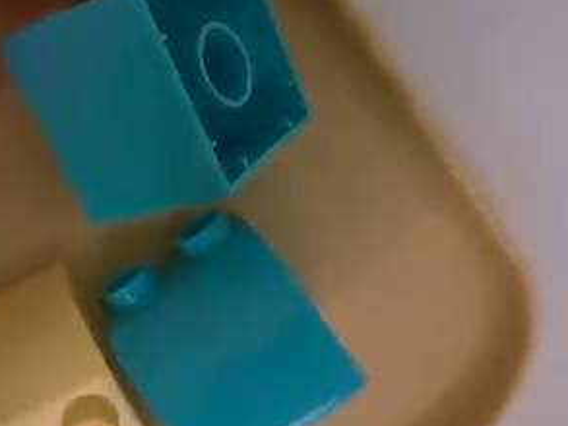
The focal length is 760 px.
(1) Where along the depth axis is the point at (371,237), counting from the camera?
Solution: 15.6 centimetres or so.
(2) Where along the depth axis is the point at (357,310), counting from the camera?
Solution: 15.9 centimetres or so.
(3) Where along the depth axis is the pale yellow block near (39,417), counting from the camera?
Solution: 12.6 centimetres or so.
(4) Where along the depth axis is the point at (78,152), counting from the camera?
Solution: 12.3 centimetres or so.
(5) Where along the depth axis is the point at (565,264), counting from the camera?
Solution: 17.3 centimetres or so.
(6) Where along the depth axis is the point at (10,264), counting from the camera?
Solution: 13.8 centimetres or so.
